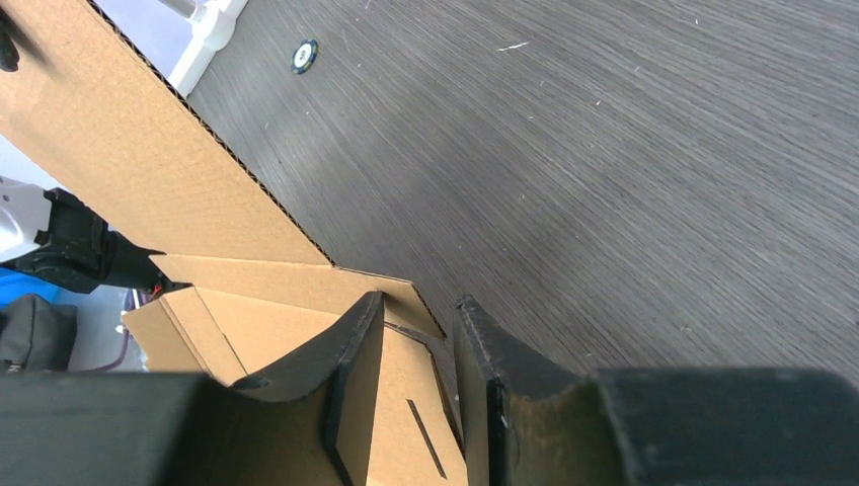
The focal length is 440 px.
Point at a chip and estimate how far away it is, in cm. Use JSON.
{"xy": [305, 53], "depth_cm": 46.4}
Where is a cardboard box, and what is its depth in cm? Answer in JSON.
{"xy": [102, 126], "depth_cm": 15.8}
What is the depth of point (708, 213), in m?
0.215
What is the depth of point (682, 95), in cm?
23.4
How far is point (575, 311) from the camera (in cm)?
24.2
